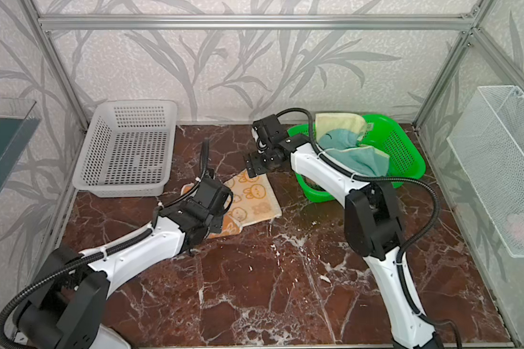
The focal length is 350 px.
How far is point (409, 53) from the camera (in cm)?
107.9
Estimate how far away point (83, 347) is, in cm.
46.1
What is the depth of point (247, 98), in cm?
121.0
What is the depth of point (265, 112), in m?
1.25
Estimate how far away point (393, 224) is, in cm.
63.6
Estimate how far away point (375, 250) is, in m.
0.62
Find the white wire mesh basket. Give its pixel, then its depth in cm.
(523, 199), 80.3 cm
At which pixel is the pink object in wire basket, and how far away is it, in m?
(519, 227), 0.769 m
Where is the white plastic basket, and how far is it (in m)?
(128, 151), 1.156 m
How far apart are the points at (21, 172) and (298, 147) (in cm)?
72.9
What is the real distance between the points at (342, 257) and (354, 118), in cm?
44.5
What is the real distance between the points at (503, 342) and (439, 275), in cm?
18.0
